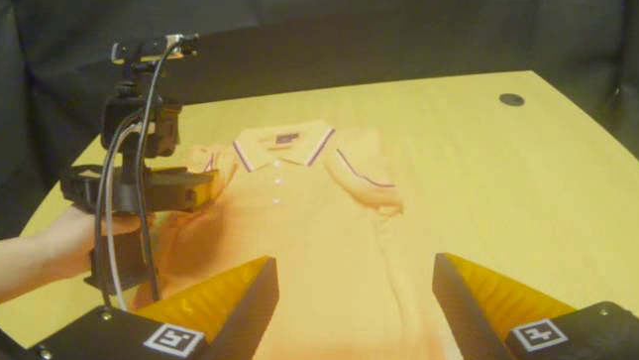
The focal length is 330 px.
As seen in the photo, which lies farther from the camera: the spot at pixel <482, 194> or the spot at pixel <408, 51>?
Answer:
The spot at pixel <408, 51>.
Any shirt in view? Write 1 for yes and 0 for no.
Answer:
1
